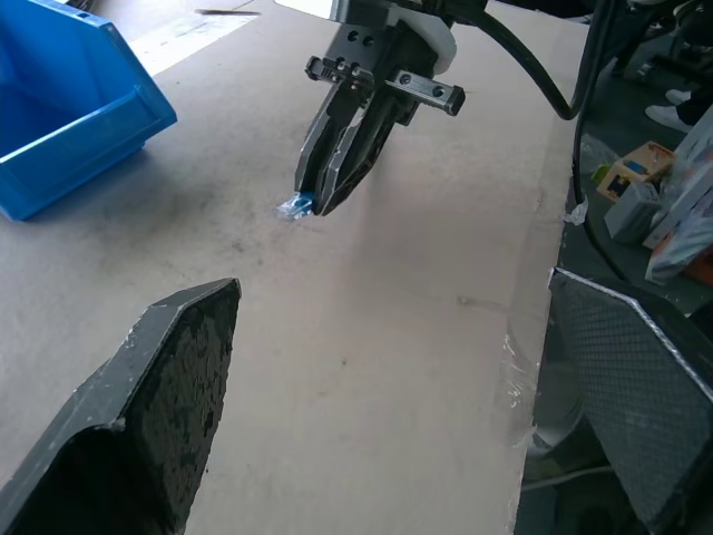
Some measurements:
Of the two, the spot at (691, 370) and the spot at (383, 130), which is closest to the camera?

the spot at (691, 370)

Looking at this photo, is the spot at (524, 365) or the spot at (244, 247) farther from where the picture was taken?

the spot at (244, 247)

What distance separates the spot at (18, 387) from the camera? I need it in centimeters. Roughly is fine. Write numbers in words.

nineteen centimetres

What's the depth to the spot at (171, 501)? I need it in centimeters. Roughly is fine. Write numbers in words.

seven centimetres

